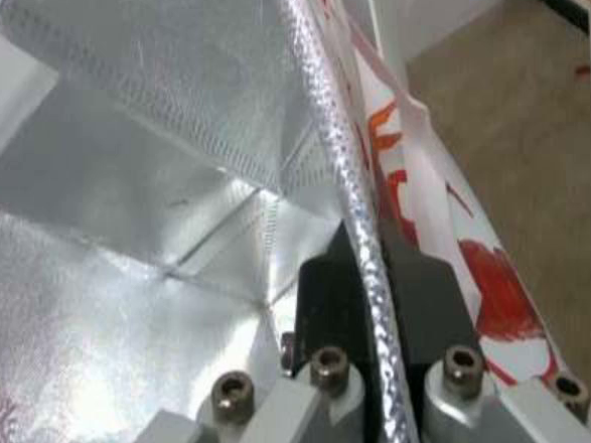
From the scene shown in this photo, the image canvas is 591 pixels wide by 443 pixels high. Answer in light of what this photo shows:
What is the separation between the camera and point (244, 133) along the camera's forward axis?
9.64 inches

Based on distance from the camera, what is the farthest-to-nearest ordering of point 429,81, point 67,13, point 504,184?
point 429,81
point 504,184
point 67,13

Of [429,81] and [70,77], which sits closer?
[70,77]

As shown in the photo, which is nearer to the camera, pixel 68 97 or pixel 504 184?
pixel 68 97

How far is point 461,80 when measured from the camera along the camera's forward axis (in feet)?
4.539

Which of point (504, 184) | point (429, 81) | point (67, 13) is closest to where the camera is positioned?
point (67, 13)

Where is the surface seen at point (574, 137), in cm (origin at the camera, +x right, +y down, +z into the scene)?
(65.4, -14.7, 109.9)

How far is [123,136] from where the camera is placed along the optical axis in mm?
247

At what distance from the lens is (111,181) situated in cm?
26.0

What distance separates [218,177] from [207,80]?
43 mm

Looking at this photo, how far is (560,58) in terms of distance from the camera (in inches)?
49.43

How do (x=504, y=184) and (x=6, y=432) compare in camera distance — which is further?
(x=504, y=184)

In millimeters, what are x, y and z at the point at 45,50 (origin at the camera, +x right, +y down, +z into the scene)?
(-108, -55, 218)

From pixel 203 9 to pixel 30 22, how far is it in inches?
2.85

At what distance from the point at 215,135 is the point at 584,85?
3.984 ft

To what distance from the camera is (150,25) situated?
22.0cm

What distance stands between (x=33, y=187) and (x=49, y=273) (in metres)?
0.036

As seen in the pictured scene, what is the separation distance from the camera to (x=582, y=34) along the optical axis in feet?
4.148

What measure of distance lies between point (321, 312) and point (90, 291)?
20.4 cm

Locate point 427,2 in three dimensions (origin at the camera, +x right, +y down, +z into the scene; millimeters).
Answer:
(404, -500, 1467)

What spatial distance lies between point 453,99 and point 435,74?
0.126m

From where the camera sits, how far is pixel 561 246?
3.161 ft

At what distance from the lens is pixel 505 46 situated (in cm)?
137.8
